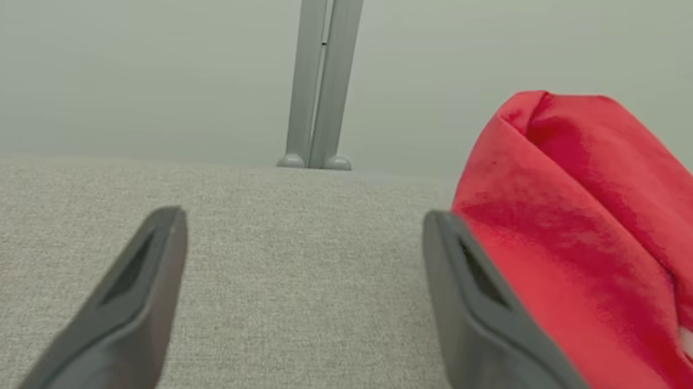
Question: What is the depth value of pixel <658, 199>? Reply in plain English.
Answer: Close to 28.0 centimetres.

Question: Quick one: depth of pixel <113, 92>? Reply in plain English.
Answer: Approximately 72.7 centimetres.

Question: What's the camera's distance to pixel <136, 185>? Reply in plain English.
Answer: Approximately 40.9 centimetres.

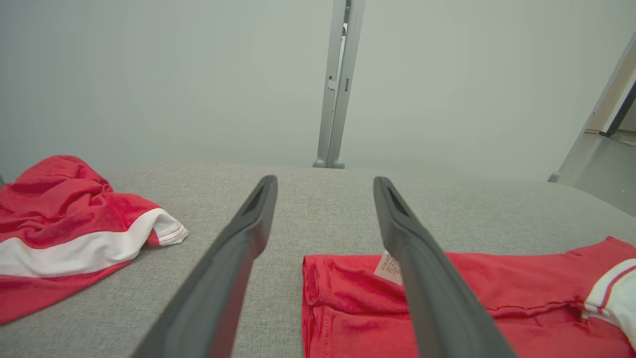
Question: What is the depth value of pixel <365, 62>? Reply in plain English.
Answer: Close to 67.7 centimetres.

Question: Quick one: depth of pixel <275, 28>? Reply in plain English.
Answer: Approximately 61.4 centimetres.

Question: What's the camera's distance to pixel <533, 128>? Reply in plain English.
Answer: Approximately 85.4 centimetres.

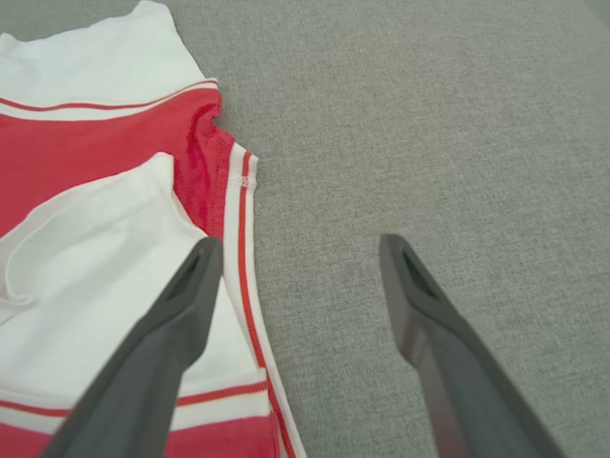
Question: What is the depth value of pixel <201, 13>? Reply in plain English.
Answer: Close to 28.9 centimetres.

Question: Quick one: depth of pixel <234, 271>? Reply in plain English.
Answer: Approximately 19.0 centimetres.

Question: What's the camera's distance to pixel <88, 262>? Reply in plain English.
Answer: Approximately 18.8 centimetres.

